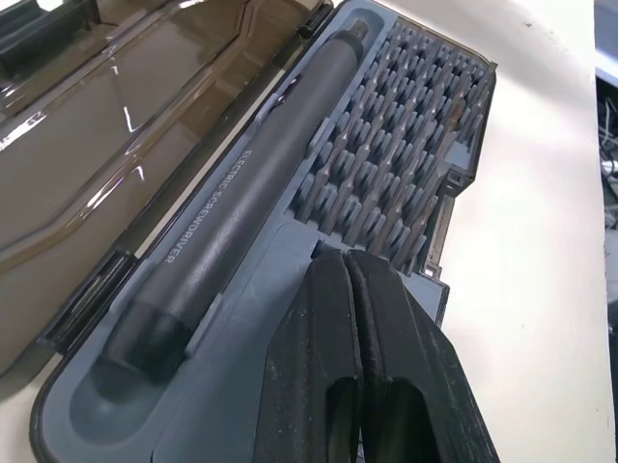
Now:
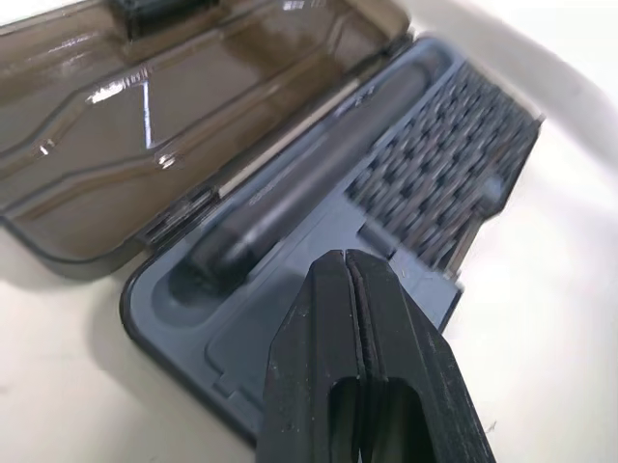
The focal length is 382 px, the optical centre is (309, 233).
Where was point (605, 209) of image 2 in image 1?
[574, 145]
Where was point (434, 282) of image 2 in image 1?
hidden
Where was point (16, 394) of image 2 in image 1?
out of view
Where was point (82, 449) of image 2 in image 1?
out of view
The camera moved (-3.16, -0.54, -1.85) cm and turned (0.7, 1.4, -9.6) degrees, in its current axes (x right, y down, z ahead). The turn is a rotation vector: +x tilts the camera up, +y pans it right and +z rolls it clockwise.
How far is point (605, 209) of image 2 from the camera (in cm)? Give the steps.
In image 1: (574, 145)
Lens distortion: too large to triangulate
Depth by eye ≈ 19.7 cm
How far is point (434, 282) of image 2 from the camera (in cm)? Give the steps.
In image 1: hidden, so can't triangulate
Depth by eye ≈ 12.3 cm
